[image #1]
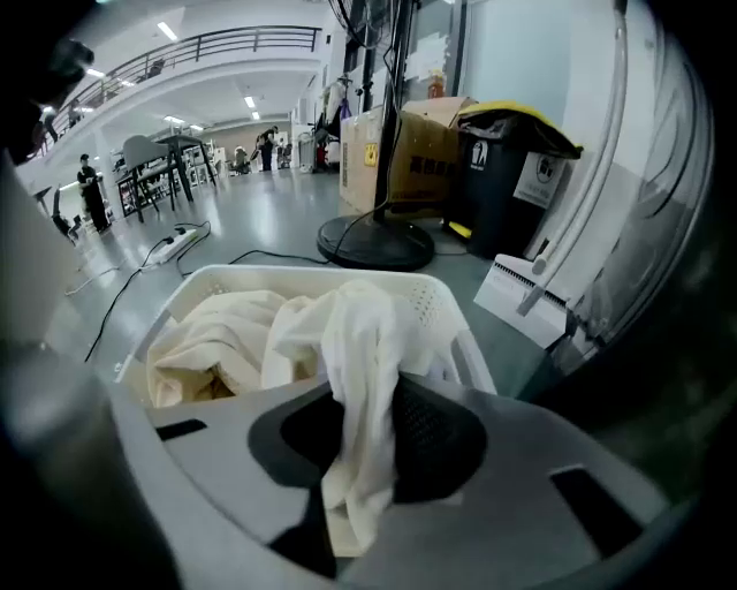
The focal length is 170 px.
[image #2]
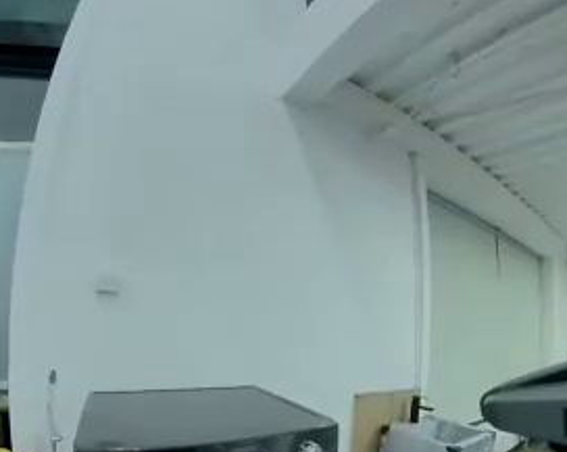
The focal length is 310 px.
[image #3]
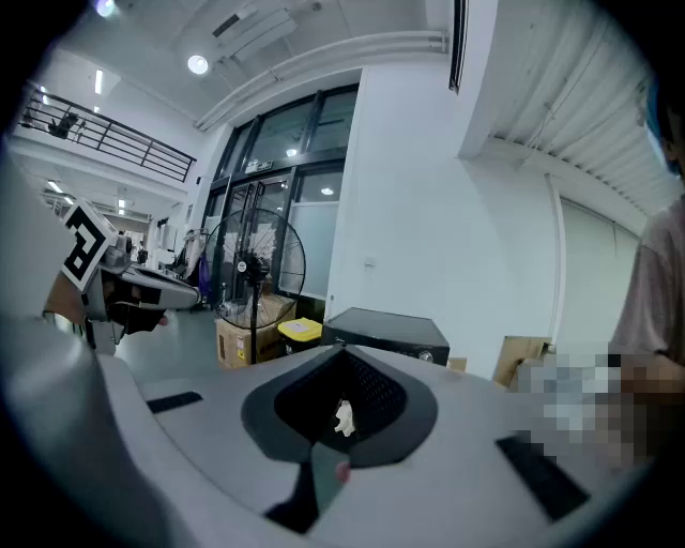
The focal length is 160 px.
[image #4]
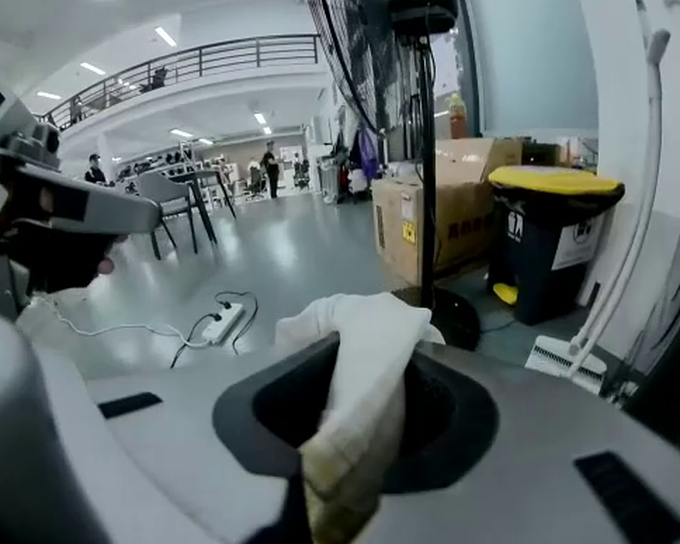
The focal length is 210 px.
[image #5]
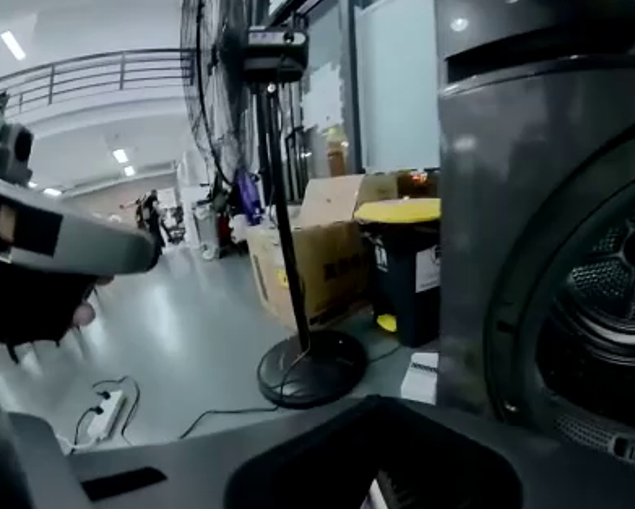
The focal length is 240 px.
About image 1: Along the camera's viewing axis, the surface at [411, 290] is 24cm out.
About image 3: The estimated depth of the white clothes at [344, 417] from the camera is 66cm.
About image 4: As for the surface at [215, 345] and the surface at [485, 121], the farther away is the surface at [485, 121].
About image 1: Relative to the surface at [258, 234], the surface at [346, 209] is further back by 28cm.
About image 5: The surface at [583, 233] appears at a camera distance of 12cm.
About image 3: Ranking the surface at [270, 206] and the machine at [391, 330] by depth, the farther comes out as the surface at [270, 206].
